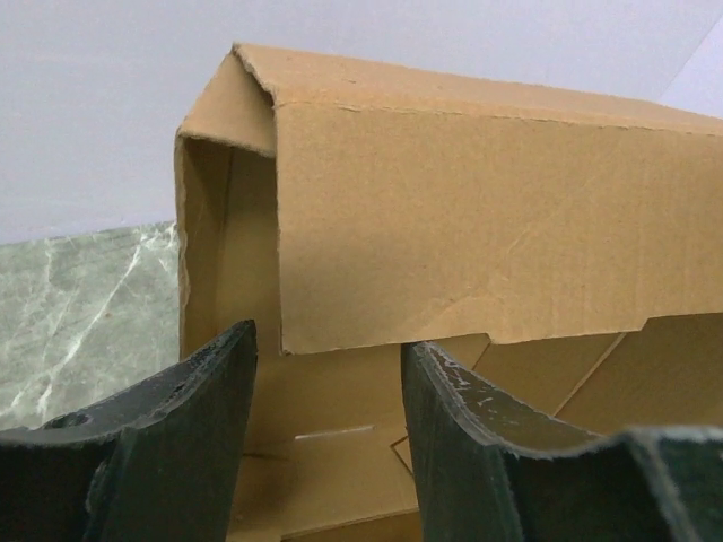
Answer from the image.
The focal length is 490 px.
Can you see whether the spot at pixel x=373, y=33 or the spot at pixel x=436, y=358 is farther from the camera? Between the spot at pixel x=436, y=358 and the spot at pixel x=373, y=33, the one that lies farther from the camera is the spot at pixel x=373, y=33.
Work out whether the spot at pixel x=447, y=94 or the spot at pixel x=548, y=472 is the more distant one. Between the spot at pixel x=447, y=94 and the spot at pixel x=548, y=472, the one lying at greater depth is the spot at pixel x=447, y=94.
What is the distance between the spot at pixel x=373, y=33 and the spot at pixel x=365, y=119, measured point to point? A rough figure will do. The Euclidean distance from the spot at pixel x=373, y=33 to the spot at pixel x=365, y=119 measures 354 mm.
